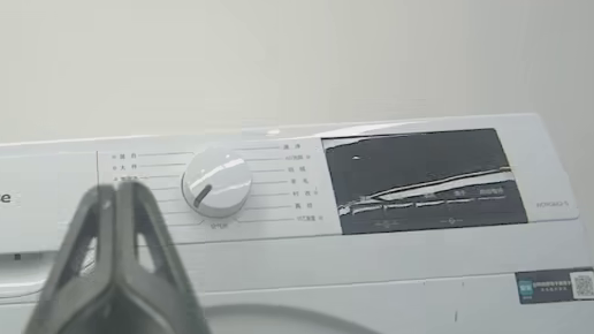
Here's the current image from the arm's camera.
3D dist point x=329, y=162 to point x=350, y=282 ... 0.10 metres
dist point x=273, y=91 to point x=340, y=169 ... 0.66 metres
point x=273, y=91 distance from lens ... 1.14 metres
